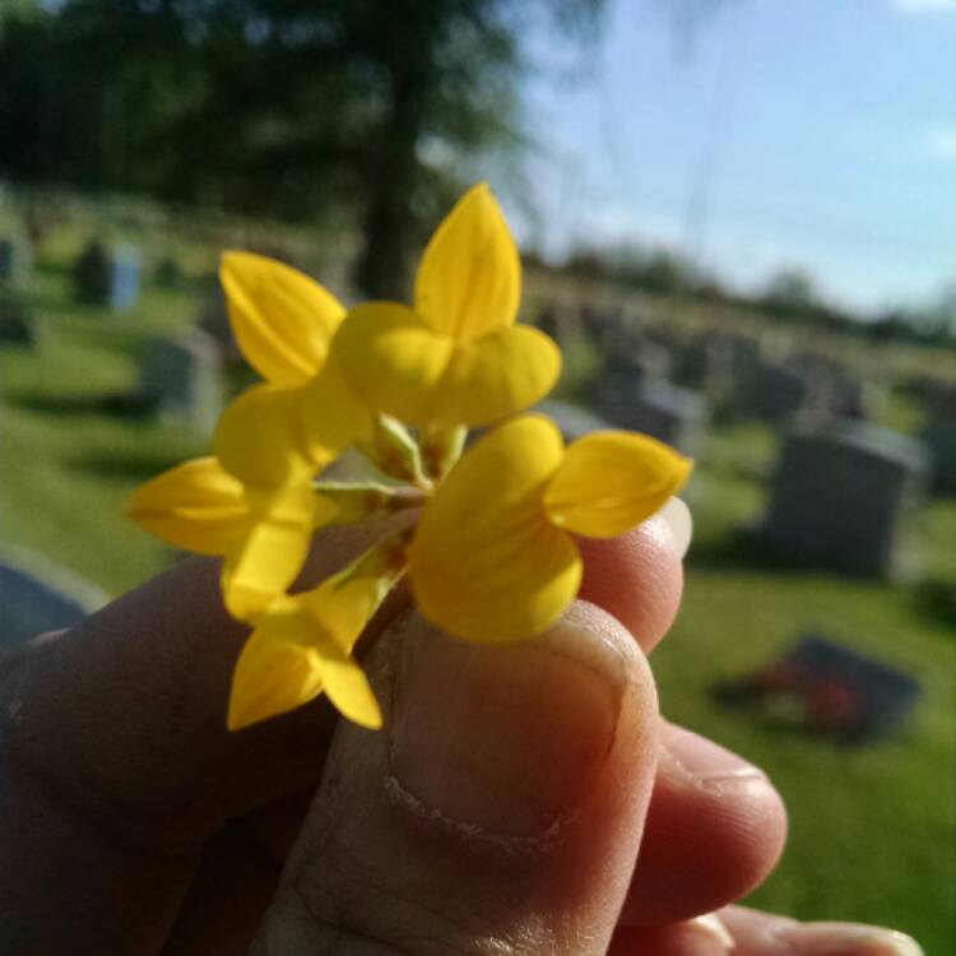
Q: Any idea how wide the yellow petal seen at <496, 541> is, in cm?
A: roughly 1.0 cm
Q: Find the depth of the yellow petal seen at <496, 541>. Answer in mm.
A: 100 mm or so.
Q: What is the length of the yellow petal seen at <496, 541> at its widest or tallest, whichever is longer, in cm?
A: 1.4 cm end to end.
